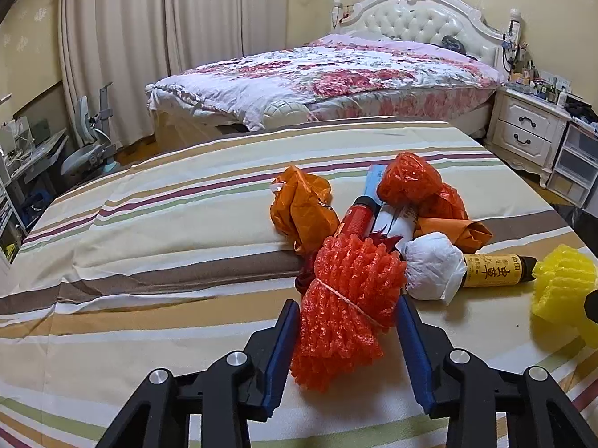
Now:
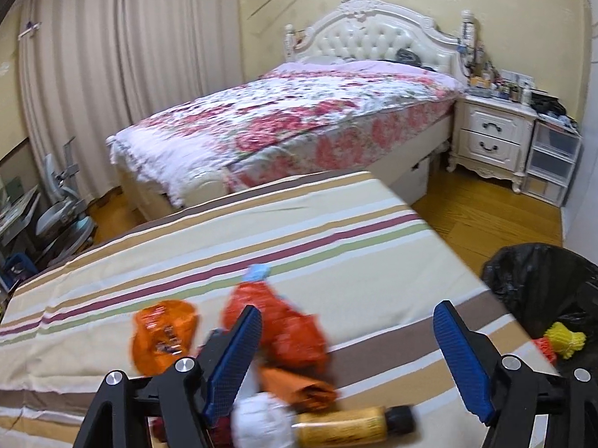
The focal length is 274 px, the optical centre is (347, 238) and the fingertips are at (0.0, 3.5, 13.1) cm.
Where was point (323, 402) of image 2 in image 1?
[480, 240]
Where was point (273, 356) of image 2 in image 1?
[425, 213]
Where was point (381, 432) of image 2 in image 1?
[519, 271]
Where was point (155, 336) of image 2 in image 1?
[309, 191]
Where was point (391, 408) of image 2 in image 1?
[520, 256]
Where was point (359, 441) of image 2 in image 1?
[504, 279]
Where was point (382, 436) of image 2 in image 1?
[519, 275]
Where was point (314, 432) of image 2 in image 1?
[476, 263]
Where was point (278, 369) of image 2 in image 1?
[438, 218]
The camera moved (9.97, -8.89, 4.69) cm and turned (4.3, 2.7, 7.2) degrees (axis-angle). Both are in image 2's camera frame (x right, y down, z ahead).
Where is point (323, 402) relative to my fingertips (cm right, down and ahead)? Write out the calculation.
Match in image 1: (480, 240)
Lens distortion: too large to triangulate
Depth ≈ 13.6 cm
Right of the camera ≈ -1.4 cm
Down from the camera ≈ 9.4 cm
Offset = (right, down, depth) - fingertips = (-1.4, 9.4, 13.6) - (0.0, 3.5, 13.1) = (-1.4, 5.9, 0.5) cm
Between the fingers? no
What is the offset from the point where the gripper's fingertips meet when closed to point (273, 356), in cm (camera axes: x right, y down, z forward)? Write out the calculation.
Match in image 1: (425, 213)
Lens distortion: too large to triangulate
Depth ≈ 15.7 cm
Right of the camera ≈ -4.7 cm
Down from the camera ≈ 7.5 cm
Offset = (right, down, depth) - fingertips = (-4.7, 7.5, 15.7) - (0.0, 3.5, 13.1) = (-4.7, 4.0, 2.6) cm
Between the fingers? no
